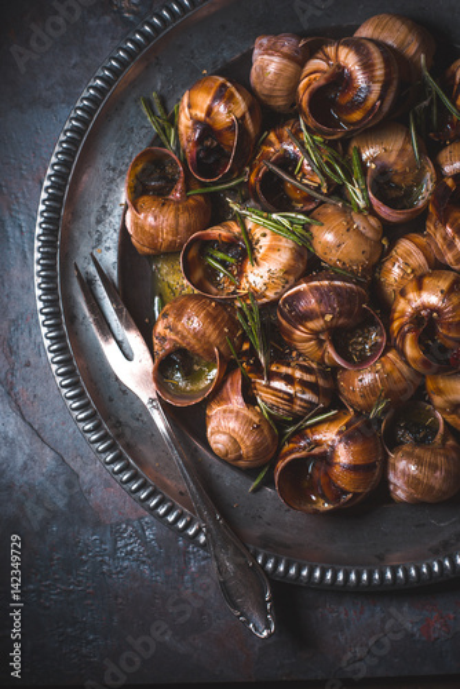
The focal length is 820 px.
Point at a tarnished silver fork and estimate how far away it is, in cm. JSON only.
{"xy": [218, 532], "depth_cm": 27.7}
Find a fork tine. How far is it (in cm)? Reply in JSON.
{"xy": [99, 323], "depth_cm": 28.6}
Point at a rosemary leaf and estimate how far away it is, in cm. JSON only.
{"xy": [303, 186], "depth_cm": 26.8}
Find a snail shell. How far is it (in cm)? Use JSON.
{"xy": [247, 274], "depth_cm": 27.3}
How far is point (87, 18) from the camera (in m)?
0.307
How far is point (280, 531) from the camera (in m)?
0.284
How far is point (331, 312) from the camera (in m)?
0.257
